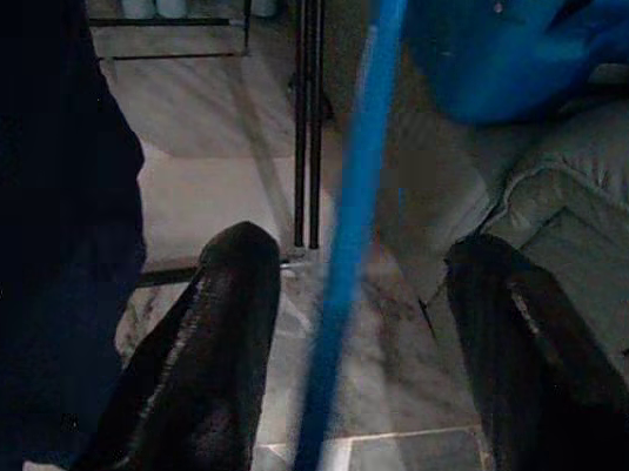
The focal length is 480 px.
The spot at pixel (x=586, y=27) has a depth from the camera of 41 cm.
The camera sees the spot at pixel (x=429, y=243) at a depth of 61 cm.
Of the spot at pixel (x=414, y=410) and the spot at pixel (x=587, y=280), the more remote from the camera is the spot at pixel (x=414, y=410).
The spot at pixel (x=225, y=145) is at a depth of 101 cm.
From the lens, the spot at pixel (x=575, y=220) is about 45 cm away.
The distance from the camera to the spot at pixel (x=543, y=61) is 44 cm.
